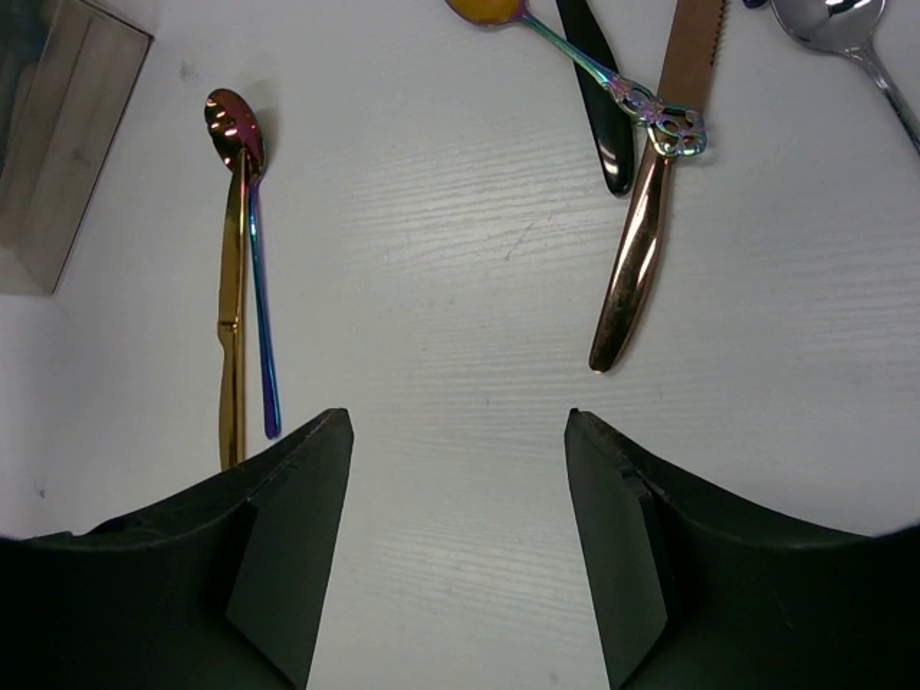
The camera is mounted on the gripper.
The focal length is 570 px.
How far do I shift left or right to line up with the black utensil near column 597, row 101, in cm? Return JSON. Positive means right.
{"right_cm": 6.0}
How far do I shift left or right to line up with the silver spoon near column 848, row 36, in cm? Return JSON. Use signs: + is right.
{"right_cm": 13.9}
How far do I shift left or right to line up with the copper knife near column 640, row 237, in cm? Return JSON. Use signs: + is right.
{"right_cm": 7.6}
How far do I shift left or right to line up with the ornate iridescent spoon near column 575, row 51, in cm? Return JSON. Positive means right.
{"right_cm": 5.1}
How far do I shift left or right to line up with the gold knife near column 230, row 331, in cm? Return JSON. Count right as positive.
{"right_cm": -14.1}
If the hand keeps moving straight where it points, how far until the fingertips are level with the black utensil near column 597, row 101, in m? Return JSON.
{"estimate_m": 0.154}
